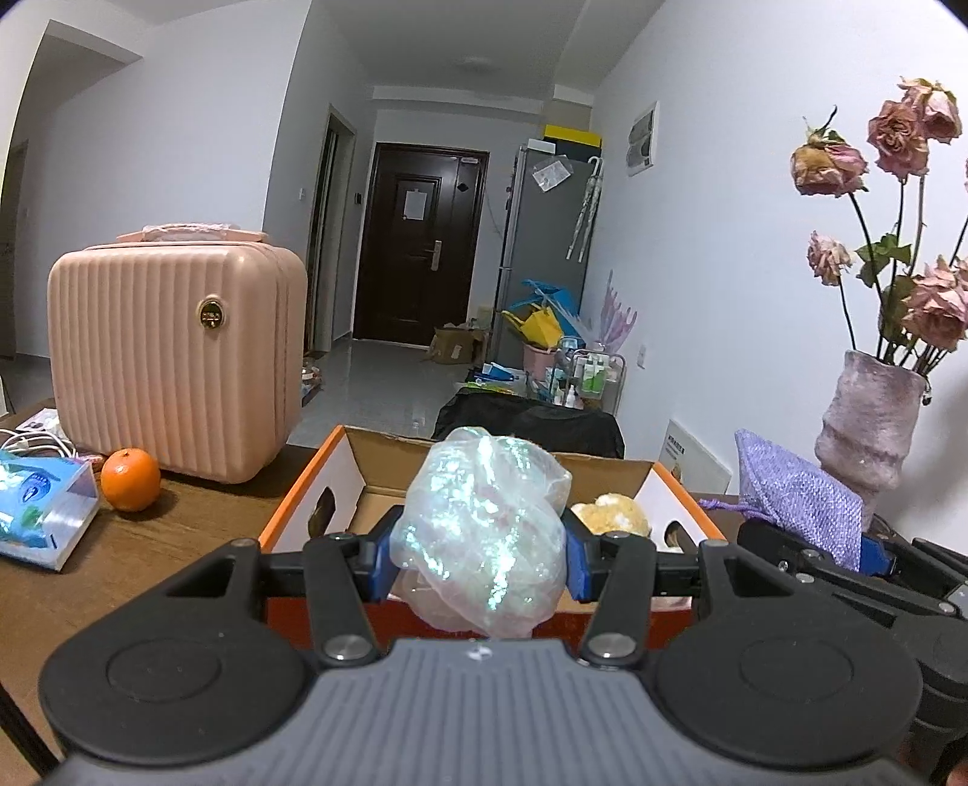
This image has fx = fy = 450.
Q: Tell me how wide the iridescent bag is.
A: About 4.4 centimeters.
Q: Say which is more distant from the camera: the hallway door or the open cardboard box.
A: The hallway door.
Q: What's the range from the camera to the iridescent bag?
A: About 11.1 centimeters.
